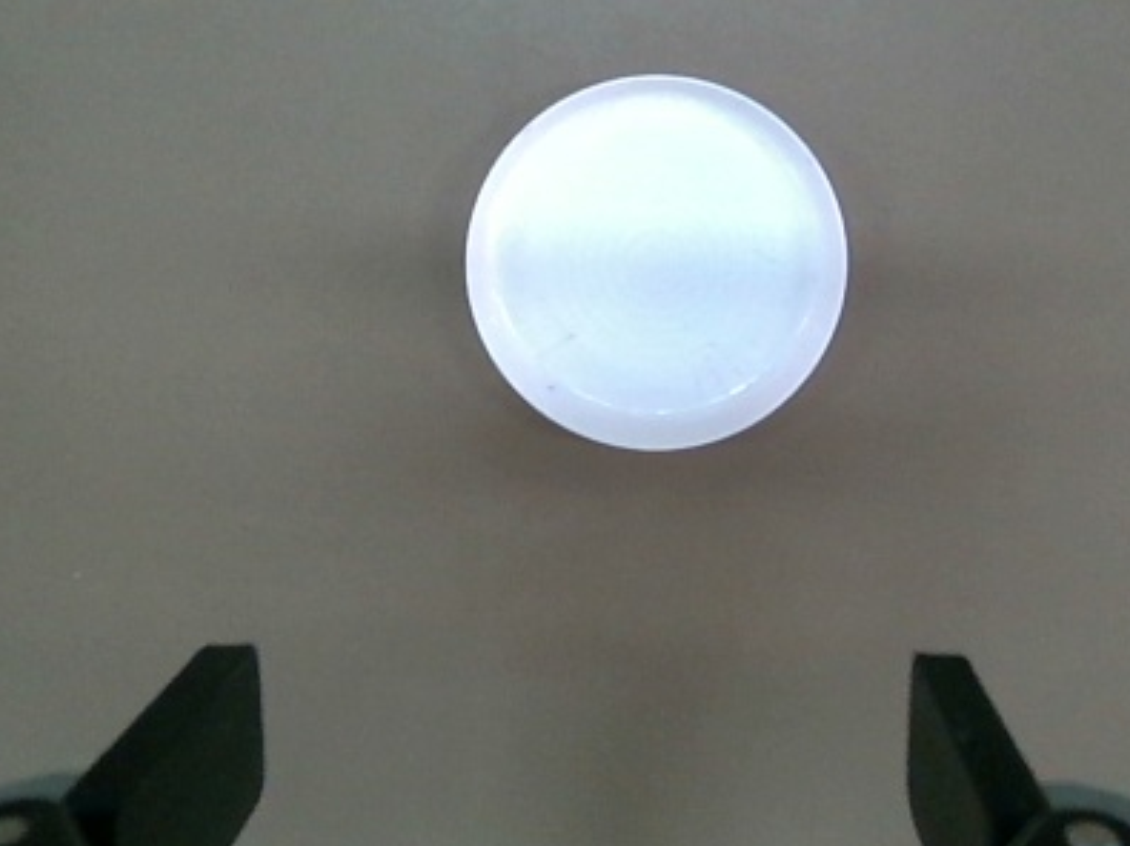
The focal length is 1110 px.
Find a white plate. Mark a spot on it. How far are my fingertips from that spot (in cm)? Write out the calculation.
Where the fingertips would meet: pixel (595, 679), depth ≈ 16.4 cm
White plate: pixel (656, 230), depth ≈ 54.4 cm
Ahead = object depth - fingertip depth = 54.4 - 16.4 = 38.0 cm
Right of the fingertips ≈ 0.5 cm
Down from the fingertips ≈ -8.2 cm
Straight-line distance = sqrt(ahead^2 + right^2 + down^2) = sqrt(38.0^2 + 0.5^2 + (-8.2)^2) = 38.9 cm
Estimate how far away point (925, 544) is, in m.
0.586
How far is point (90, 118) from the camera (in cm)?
53.5
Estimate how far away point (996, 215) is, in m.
0.554
